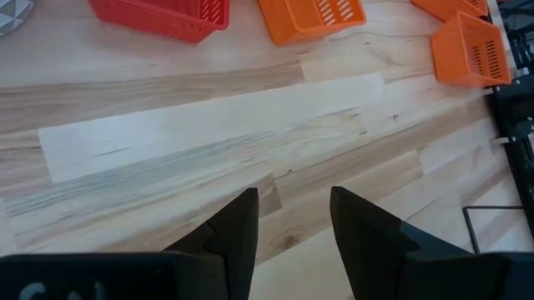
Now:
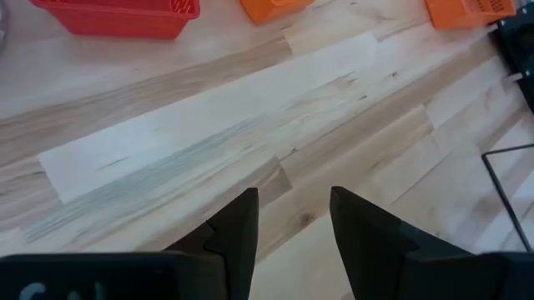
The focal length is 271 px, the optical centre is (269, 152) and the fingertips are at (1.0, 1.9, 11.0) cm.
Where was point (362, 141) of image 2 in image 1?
[356, 174]
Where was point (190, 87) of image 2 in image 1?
[203, 92]
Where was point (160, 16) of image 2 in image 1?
[188, 20]
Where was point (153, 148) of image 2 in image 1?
[155, 145]
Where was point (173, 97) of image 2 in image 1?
[184, 99]
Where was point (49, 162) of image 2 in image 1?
[48, 139]
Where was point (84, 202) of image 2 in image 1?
[75, 185]
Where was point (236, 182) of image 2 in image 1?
[229, 192]
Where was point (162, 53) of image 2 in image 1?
[181, 55]
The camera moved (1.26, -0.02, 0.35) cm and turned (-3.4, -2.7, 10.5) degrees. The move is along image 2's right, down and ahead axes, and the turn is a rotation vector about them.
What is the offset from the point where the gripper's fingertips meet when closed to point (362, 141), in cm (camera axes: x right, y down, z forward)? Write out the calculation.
Same point in image 1: (356, 174)
Lens distortion: small
Without the rotation = (356, 174) rotated by (3.4, 2.7, -10.5) degrees = (371, 141)
Disparity in x = 371 - 362 = 9 px, too small to triangulate
Depth ≈ 34.7 cm
Right of the camera = (x - centre x) * depth / focal length = (362 - 269) * 34.7 / 271 = 11.9 cm
Down from the camera = (y - centre y) * depth / focal length = (141 - 152) * 34.7 / 271 = -1.4 cm
Offset = (right, down, depth) - fingertips = (11.9, -1.4, 34.7) - (1.0, 1.9, 11.0) = (10.9, -3.3, 23.7) cm
Between the fingers? no
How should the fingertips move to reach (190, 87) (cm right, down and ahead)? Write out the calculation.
Same point in image 1: (203, 92)
Lens distortion: small
Without the rotation = (203, 92) rotated by (3.4, 2.7, -10.5) degrees = (204, 88)
Disparity in x = 204 - 190 = 14 px
Pixels from centre = 204 - 269 = -65 px
Depth = (focal length * move right - pixels from centre * move ahead) / disparity = (271 * 1.26 - (-65) * 0.35) / 14 = (341.46 - (-22.75)) / 14 = 364.21 / 14 = 26.0 cm
Right of the camera = (x - centre x) * depth / focal length = (190 - 269) * 26.0 / 271 = -7.6 cm
Down from the camera = (y - centre y) * depth / focal length = (87 - 152) * 26.0 / 271 = -6.2 cm
Offset = (right, down, depth) - fingertips = (-7.6, -6.2, 26.0) - (1.0, 1.9, 11.0) = (-8.6, -8.1, 15.0) cm
Between the fingers? no
